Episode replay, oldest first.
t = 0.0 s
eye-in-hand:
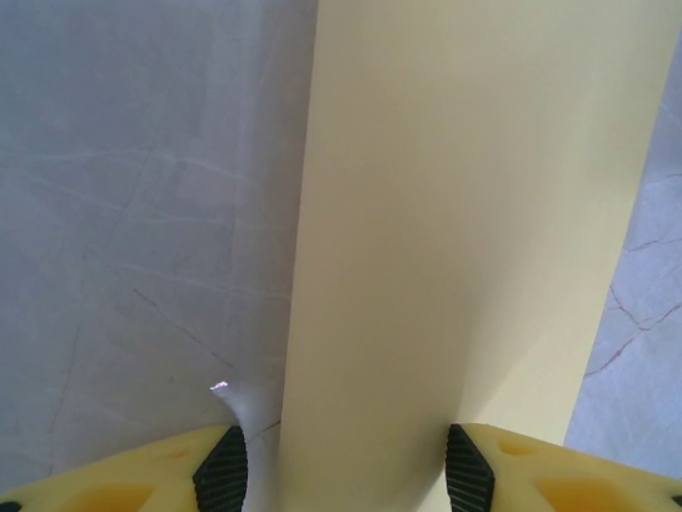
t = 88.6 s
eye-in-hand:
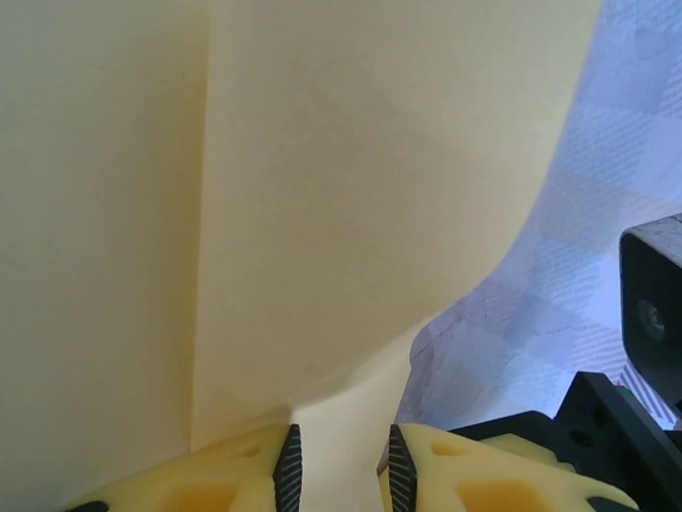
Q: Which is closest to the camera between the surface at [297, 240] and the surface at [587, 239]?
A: the surface at [297, 240]
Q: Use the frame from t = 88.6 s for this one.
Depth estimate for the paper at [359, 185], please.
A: 8.1 cm
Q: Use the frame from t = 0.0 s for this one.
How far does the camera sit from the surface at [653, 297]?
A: 13.3 cm
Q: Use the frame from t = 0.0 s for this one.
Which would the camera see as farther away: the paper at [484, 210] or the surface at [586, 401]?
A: the surface at [586, 401]
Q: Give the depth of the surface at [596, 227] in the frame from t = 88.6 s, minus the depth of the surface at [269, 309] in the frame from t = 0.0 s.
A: 13.7 cm
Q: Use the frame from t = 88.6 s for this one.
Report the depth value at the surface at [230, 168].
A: 6.6 cm
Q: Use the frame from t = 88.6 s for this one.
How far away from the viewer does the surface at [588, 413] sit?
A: 14.3 cm
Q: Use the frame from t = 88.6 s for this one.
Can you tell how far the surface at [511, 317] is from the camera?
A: 17.6 cm
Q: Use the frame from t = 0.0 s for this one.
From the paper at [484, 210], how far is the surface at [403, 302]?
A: 2.4 cm
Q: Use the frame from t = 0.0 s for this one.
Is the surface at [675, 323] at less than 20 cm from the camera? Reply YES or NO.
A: YES
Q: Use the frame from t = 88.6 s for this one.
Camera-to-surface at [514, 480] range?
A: 6.7 cm
